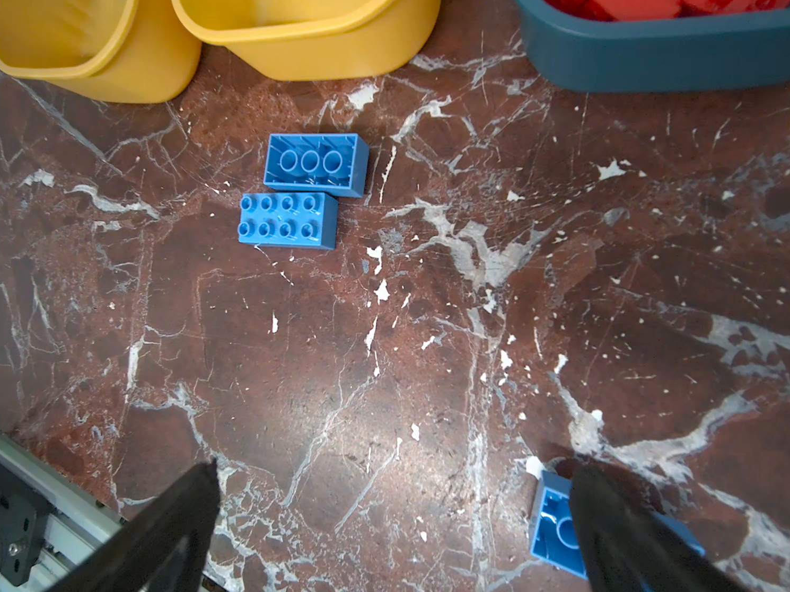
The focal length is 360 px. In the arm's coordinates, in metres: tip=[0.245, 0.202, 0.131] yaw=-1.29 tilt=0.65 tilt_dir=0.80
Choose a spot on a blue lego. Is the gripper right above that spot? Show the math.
Blue lego: at (552, 533)
Spot straight below the gripper: (459, 387)
Gap right in the picture ≈ 0.046 m
Gap up in the picture ≈ -0.059 m
Picture right, in the arm's axes = (cos(yaw), sin(yaw)) = (cos(-1.29), sin(-1.29)) = (0.277, -0.961)
Picture up, in the arm's axes = (-sin(yaw), cos(yaw)) = (0.961, 0.277)
Move = gap right · picture right + gap up · picture up = 0.046 · (0.277, -0.961) + (-0.059) · (0.961, 0.277) = (-0.044, -0.061) m
Target = tip + move = (0.245, 0.202) + (-0.044, -0.061) = (0.201, 0.141) m
Distance to move = √((-0.044)² + (-0.061)²) = 0.075 m
Lined up (within 0.02 m)? 0.075 ≥ 0.02, so no
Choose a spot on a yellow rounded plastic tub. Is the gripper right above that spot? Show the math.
Yellow rounded plastic tub: at (351, 36)
Spot straight below the gripper: (459, 387)
Gap right in the picture ≈ -0.044 m
Gap up in the picture ≈ 0.175 m
Picture right, in the arm's axes = (cos(yaw), sin(yaw)) = (cos(-1.29), sin(-1.29)) = (0.277, -0.961)
Picture up, in the arm's axes = (-sin(yaw), cos(yaw)) = (0.961, 0.277)
Move = gap right · picture right + gap up · picture up = -0.044 · (0.277, -0.961) + 0.175 · (0.961, 0.277) = (0.156, 0.091) m
Target = tip + move = (0.245, 0.202) + (0.156, 0.091) = (0.401, 0.293) m
Distance to move = √(0.156² + 0.091²) = 0.181 m
Lined up (within 0.02 m)? 0.181 ≥ 0.02, so no
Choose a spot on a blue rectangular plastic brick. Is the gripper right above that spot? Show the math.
Blue rectangular plastic brick: at (312, 162)
Spot straight below the gripper: (459, 387)
Gap right in the picture ≈ -0.089 m
Gap up in the picture ≈ 0.132 m
Picture right, in the arm's axes = (cos(yaw), sin(yaw)) = (cos(-1.29), sin(-1.29)) = (0.277, -0.961)
Picture up, in the arm's axes = (-sin(yaw), cos(yaw)) = (0.961, 0.277)
Move = gap right · picture right + gap up · picture up = -0.089 · (0.277, -0.961) + 0.132 · (0.961, 0.277) = (0.102, 0.122) m
Target = tip + move = (0.245, 0.202) + (0.102, 0.122) = (0.347, 0.324) m
Distance to move = √(0.102² + 0.122²) = 0.159 m
Lined up (within 0.02 m)? 0.159 ≥ 0.02, so no
